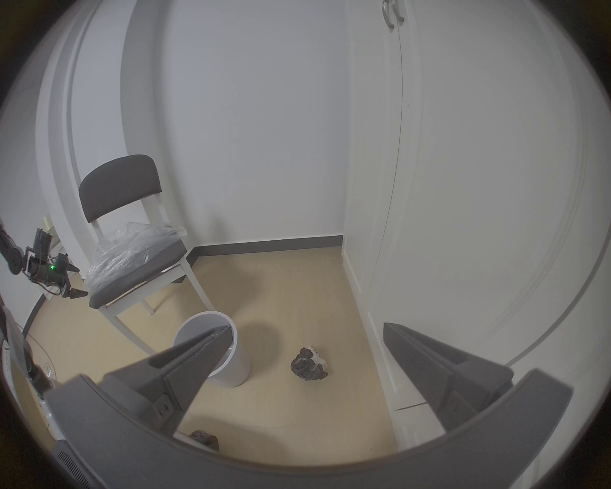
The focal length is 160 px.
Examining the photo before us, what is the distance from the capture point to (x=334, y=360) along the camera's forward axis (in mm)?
557

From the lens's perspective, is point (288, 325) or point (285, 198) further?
point (285, 198)

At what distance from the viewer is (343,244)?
91.2cm

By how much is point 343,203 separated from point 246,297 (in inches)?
31.47

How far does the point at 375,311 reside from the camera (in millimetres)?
516

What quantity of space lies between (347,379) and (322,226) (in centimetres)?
86.4

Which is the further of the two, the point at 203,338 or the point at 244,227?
the point at 244,227

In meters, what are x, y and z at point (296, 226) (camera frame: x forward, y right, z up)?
(1.083, -0.059, 0.120)

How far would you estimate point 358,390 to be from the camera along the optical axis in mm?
452

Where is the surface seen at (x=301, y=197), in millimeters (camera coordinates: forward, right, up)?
(971, -21, 288)

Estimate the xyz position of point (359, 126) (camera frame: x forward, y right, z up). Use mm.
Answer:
(504, 198, 432)

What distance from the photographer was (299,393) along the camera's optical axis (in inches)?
18.11

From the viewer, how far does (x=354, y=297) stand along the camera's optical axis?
2.667ft

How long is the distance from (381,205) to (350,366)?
1.931ft

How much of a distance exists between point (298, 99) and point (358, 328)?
1.14m

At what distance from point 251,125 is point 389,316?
3.381 ft

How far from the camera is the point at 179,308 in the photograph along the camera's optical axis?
29.72 inches

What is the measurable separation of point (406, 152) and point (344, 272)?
2.541 feet

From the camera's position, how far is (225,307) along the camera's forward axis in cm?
78.4

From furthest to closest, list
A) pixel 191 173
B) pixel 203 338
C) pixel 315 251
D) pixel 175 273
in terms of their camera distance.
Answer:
pixel 315 251
pixel 191 173
pixel 175 273
pixel 203 338

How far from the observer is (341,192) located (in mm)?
966

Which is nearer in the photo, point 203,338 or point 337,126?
point 203,338

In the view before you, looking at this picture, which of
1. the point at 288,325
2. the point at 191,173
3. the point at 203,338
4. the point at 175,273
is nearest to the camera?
the point at 203,338
